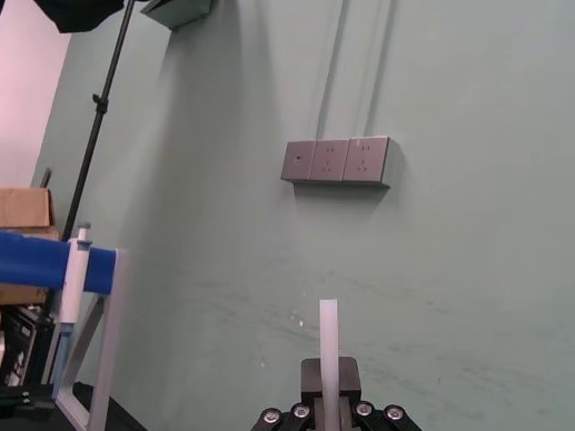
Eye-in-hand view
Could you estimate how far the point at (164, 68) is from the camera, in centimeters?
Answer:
158.0 cm.
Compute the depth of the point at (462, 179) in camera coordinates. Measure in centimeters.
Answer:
71.1 cm.
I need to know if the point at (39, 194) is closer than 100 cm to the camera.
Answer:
No.
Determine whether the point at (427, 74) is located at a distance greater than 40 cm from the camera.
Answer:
Yes.
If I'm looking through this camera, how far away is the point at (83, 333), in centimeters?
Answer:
72.9 cm.
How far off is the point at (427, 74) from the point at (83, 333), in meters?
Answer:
0.753 m.
